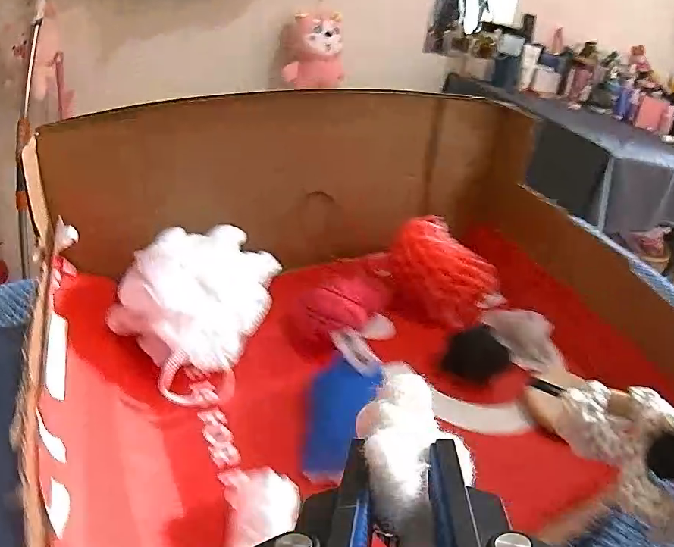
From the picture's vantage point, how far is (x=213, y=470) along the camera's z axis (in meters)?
0.21

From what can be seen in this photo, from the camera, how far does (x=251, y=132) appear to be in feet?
0.94

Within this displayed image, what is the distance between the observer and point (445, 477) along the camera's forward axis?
9.4cm

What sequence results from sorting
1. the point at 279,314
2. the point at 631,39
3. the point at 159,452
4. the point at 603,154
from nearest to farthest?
the point at 159,452
the point at 279,314
the point at 603,154
the point at 631,39

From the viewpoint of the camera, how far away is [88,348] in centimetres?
23.4

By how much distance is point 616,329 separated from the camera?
0.29 metres

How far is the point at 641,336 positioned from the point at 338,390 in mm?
210

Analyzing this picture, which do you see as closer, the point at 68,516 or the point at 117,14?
the point at 68,516

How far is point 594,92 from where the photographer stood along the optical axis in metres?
1.30

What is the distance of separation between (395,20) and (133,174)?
3.798 ft

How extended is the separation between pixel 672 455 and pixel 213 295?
0.23 meters

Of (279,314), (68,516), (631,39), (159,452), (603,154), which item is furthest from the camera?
(631,39)

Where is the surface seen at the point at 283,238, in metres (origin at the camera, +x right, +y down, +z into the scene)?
(-0.039, -0.026, 0.341)

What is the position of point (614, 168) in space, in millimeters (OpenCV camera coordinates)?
(550, -231, 815)

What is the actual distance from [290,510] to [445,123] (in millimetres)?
288

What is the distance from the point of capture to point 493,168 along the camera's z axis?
1.258 feet

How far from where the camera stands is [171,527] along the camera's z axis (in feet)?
0.58

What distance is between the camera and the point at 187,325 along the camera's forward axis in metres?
0.24

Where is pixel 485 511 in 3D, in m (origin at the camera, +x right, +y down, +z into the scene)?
(0.029, 0.048, 0.082)

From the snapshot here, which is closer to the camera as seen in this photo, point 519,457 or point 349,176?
point 519,457

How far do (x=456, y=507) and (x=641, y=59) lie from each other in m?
1.97

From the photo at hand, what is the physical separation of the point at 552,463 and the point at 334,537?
19.6 cm

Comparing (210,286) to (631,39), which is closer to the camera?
(210,286)
